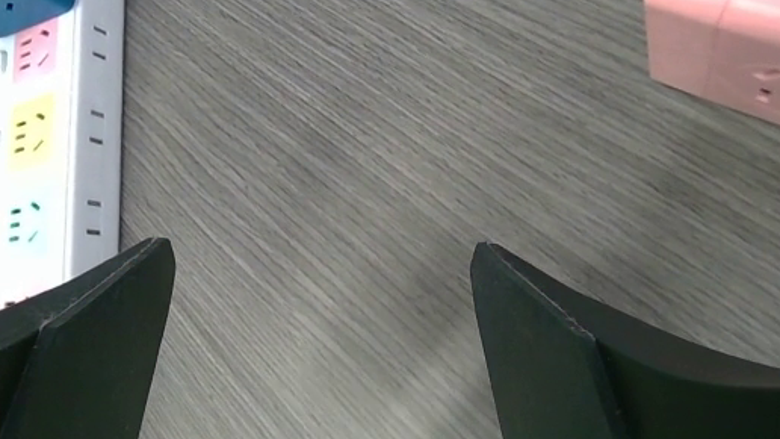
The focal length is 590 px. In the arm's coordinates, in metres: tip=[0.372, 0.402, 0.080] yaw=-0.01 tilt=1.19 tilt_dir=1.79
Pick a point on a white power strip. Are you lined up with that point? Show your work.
White power strip: pixel (44, 167)
Where the gripper would land if it went straight down: (407, 278)
Gap right in the picture ≈ -0.156 m
Gap up in the picture ≈ 0.051 m
Picture right, in the arm's axes = (cos(yaw), sin(yaw)) = (cos(-0.01), sin(-0.01)) = (1.000, -0.010)
Picture up, in the arm's axes = (-sin(yaw), cos(yaw)) = (0.010, 1.000)
Move = gap right × picture right + gap up × picture up = -0.156 × (1.000, -0.010) + 0.051 × (0.010, 1.000) = (-0.155, 0.053) m
Target = tip + move = (0.372, 0.402) + (-0.155, 0.053) = (0.217, 0.455) m
Length of the move = √((-0.155)² + 0.053²) = 0.164 m
Lined up (within 0.02 m)? 0.164 ≥ 0.02, so no
